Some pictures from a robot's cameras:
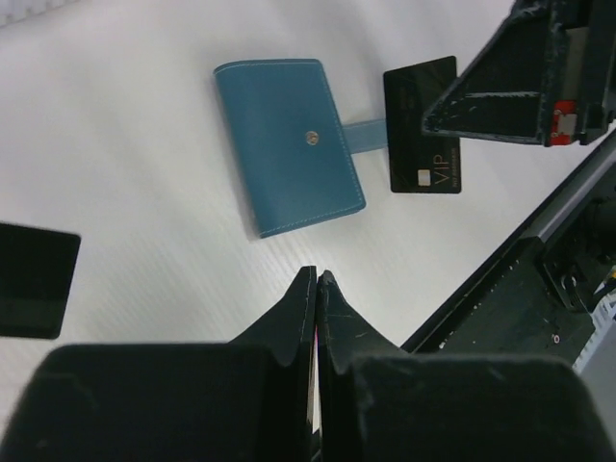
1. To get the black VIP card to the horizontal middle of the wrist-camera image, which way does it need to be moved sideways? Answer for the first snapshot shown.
left
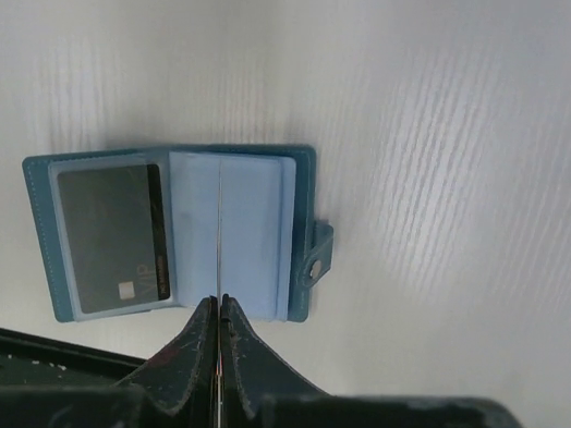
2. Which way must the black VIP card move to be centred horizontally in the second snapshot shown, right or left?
right
